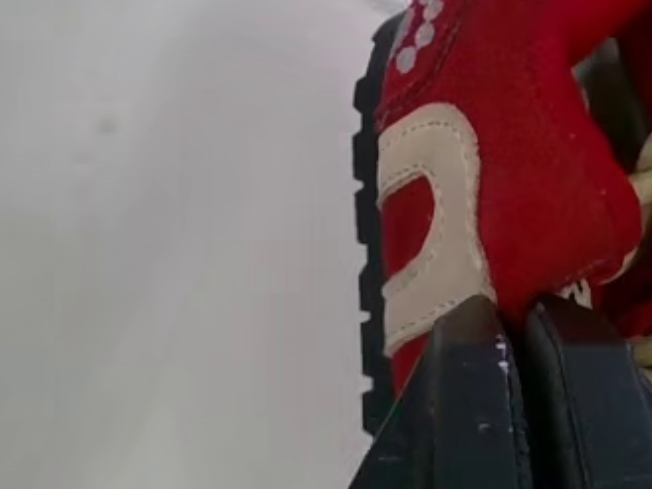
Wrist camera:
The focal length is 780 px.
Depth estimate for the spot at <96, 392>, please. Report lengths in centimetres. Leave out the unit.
19.7

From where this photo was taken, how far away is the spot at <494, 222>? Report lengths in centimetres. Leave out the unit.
10.0

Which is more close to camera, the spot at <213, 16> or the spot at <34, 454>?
spot at <34, 454>

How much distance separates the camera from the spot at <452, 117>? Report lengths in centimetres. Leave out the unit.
10.7

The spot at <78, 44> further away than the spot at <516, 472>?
Yes.

